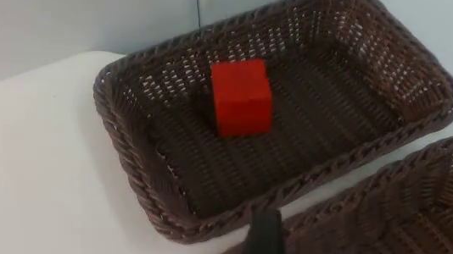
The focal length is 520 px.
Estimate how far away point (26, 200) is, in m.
0.467
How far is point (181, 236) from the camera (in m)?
0.376
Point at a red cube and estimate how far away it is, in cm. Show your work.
Location: (242, 90)
Endpoints: (238, 62), (246, 134)
Size in the image = √((246 - 238)² + (134 - 62)²) = 72 px
Real size ≈ 6.7 cm
Depth = focal length × real size / size in the image = 520 × 6.7 / 72 = 48.4 cm
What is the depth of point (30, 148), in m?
0.498
